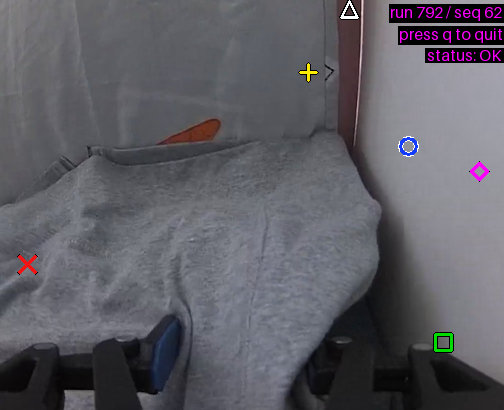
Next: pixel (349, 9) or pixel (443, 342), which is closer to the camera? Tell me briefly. Pixel (443, 342), I think.
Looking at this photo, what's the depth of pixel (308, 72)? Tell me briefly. Somewhere near 8.7 inches.
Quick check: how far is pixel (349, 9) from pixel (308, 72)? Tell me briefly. roughly 1.9 inches
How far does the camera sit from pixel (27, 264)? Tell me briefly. Roughly 7.3 inches from the viewpoint.
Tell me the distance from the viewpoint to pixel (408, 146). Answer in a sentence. It's roughly 6.9 inches from the lens.
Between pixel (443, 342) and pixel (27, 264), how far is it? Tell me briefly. Around 8.7 inches, point to point.
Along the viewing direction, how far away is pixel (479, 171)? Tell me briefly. Close to 4.6 inches.
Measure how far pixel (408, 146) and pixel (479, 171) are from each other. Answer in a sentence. It's about 2.4 inches.
